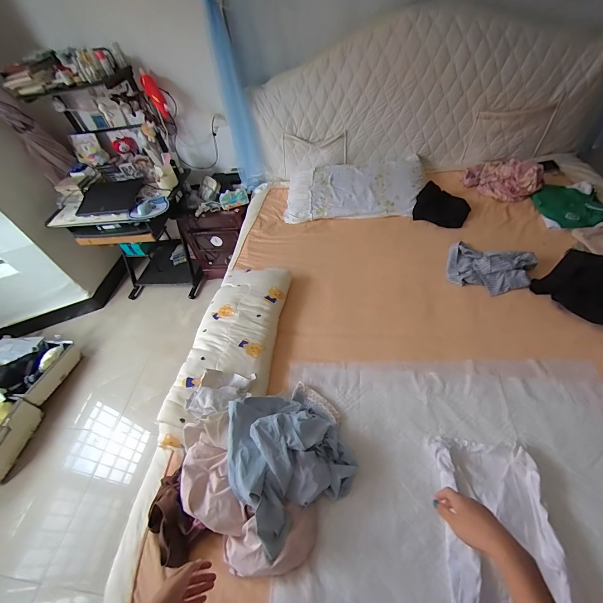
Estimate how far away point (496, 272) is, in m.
1.14
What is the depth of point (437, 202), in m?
1.40
